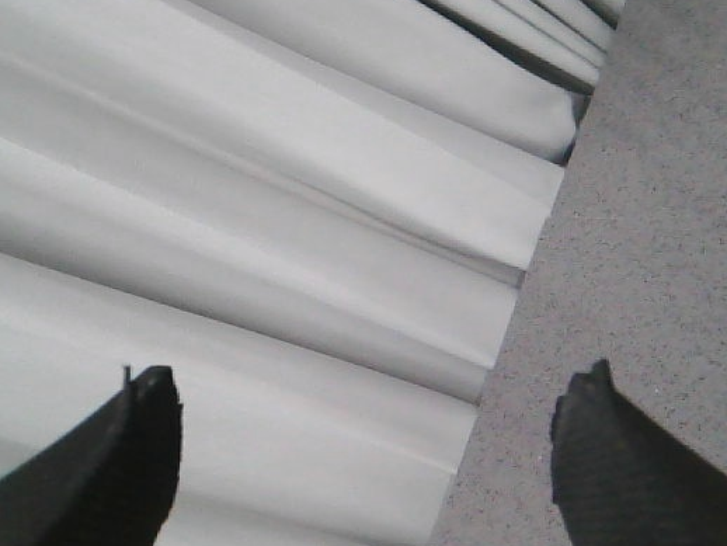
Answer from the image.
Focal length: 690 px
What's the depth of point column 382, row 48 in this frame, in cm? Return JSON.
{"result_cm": 69.6}
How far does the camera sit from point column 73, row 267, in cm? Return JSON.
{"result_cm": 58.6}
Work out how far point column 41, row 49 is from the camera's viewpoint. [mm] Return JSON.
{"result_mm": 557}
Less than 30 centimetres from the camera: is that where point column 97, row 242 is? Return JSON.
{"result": false}
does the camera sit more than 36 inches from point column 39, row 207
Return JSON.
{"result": false}
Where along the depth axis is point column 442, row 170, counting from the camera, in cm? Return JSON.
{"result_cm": 68.4}
